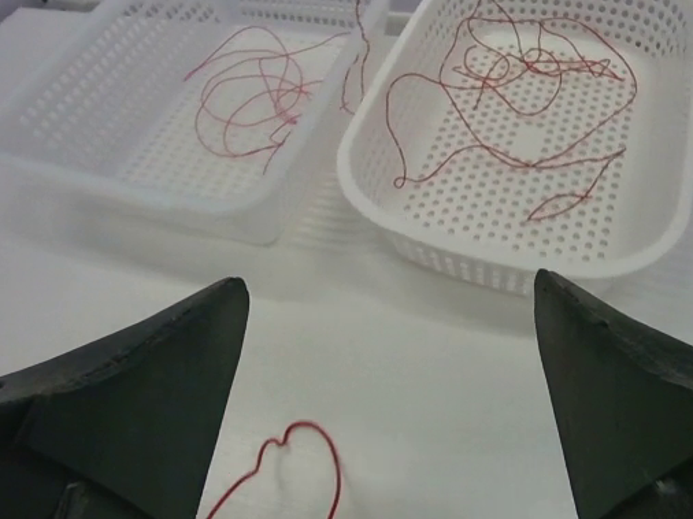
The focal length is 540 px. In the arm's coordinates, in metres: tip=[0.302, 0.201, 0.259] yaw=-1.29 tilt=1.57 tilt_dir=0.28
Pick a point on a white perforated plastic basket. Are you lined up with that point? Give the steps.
White perforated plastic basket: at (462, 223)
Spot straight below the gripper: (443, 496)
Offset right in the image ≈ 0.025 m
Offset up in the image ≈ 0.199 m
Image right, in the arm's axes = (cos(yaw), sin(yaw)) = (cos(-1.29), sin(-1.29)) = (0.277, -0.961)
Image up, in the arm's axes = (-sin(yaw), cos(yaw)) = (0.961, 0.277)
Move = offset right × image right + offset up × image up = 0.025 × (0.277, -0.961) + 0.199 × (0.961, 0.277) = (0.198, 0.031) m
Goal = tip + move = (0.302, 0.201) + (0.198, 0.031) = (0.500, 0.232) m
Length of the move = √(0.198² + 0.031²) = 0.200 m
Lined up (within 0.02 m)? 0.200 ≥ 0.02, so no
